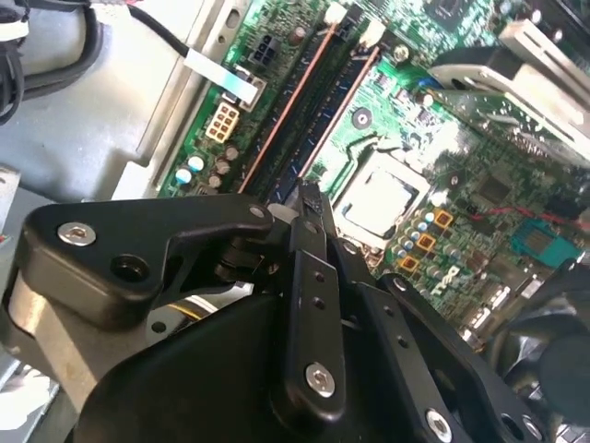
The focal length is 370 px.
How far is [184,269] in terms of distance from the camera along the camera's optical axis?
0.315ft

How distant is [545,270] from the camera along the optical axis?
9.17 inches

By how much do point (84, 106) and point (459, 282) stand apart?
27.0 centimetres

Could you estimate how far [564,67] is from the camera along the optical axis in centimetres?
19.8

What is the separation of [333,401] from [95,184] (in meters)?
0.20

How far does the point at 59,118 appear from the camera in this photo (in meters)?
0.20

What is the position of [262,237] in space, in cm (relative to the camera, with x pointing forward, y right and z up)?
(11.3, -1.0, -0.5)

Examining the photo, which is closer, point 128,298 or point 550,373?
point 128,298

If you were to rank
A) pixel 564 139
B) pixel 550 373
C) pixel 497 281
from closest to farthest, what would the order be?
pixel 564 139, pixel 550 373, pixel 497 281

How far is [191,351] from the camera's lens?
64 millimetres

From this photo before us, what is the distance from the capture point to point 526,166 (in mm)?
236

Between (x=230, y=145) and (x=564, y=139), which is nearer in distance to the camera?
(x=564, y=139)

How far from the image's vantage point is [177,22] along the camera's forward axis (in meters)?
0.19

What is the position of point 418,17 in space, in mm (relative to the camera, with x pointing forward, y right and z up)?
(191, 66, 107)

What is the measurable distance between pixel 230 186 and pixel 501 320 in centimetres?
20.7

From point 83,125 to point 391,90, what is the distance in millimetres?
174

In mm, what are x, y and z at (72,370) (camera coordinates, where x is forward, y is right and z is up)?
(61, -37, -25)

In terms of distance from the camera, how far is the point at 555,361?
19.0 centimetres

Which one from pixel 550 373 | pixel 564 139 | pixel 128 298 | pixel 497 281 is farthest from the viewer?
pixel 497 281

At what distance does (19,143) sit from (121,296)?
7.61 inches

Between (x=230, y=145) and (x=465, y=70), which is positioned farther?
(x=230, y=145)

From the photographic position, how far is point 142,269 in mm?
71

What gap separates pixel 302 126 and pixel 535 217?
178 millimetres
